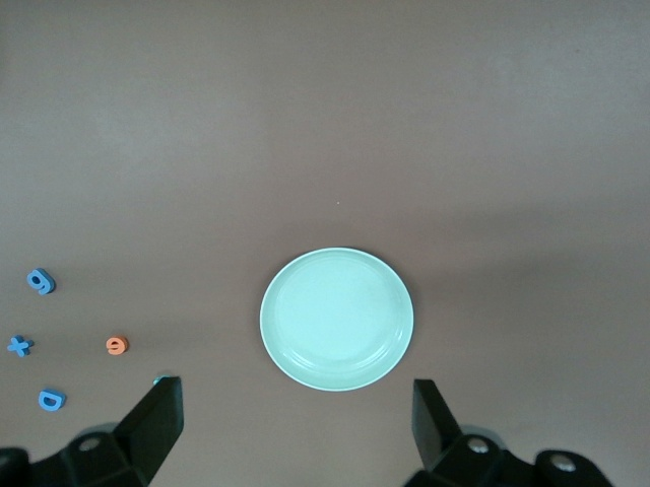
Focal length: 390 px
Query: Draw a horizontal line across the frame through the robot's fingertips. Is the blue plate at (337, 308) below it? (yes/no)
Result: No.
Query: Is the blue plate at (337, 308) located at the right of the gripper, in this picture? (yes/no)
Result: Yes.
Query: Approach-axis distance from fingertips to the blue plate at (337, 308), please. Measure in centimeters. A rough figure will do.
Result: 36 cm.
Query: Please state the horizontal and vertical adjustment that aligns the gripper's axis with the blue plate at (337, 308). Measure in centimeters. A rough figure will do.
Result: Right: 3 cm, down: 7 cm.
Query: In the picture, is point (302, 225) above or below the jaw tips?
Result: Above.
